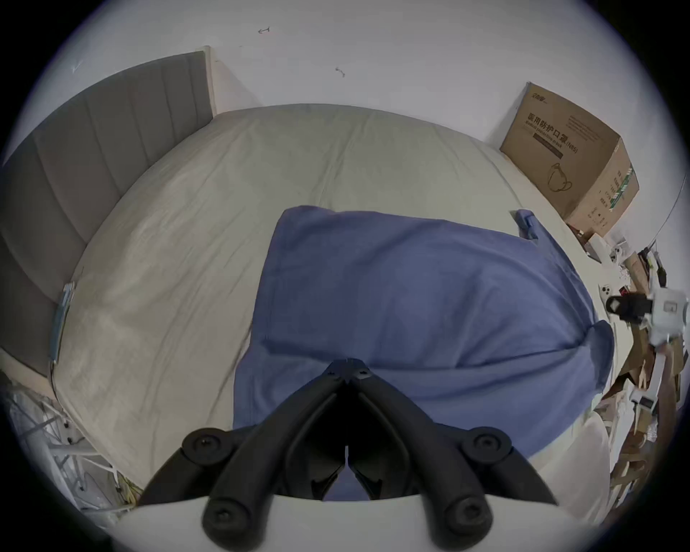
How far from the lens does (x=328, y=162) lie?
353mm

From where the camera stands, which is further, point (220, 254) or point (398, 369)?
point (220, 254)

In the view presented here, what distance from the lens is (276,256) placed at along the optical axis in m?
0.22

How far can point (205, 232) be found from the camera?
0.769 ft

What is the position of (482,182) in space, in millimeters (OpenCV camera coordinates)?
(361, -248, 421)

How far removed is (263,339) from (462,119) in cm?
120.1

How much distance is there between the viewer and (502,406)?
0.499 ft

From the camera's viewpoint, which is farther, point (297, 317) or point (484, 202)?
point (484, 202)

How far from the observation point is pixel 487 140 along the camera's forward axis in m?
0.77

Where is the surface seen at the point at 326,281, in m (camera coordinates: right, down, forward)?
(-0.020, 0.005, 0.211)

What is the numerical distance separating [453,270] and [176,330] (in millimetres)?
331

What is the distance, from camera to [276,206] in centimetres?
26.9

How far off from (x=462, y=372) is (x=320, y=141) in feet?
1.68

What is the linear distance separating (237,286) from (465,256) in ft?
0.95

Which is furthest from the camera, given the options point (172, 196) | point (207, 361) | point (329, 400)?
point (172, 196)

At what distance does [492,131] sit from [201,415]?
4.698 ft

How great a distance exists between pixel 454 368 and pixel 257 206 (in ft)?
1.06

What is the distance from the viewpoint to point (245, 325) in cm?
17.8

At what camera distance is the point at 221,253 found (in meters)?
0.22

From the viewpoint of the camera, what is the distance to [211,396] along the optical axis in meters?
0.14

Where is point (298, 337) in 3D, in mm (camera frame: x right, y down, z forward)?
(-42, 55, 176)

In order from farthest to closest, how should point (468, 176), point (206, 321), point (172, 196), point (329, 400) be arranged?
point (468, 176) > point (172, 196) > point (206, 321) > point (329, 400)

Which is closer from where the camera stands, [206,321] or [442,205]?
[206,321]
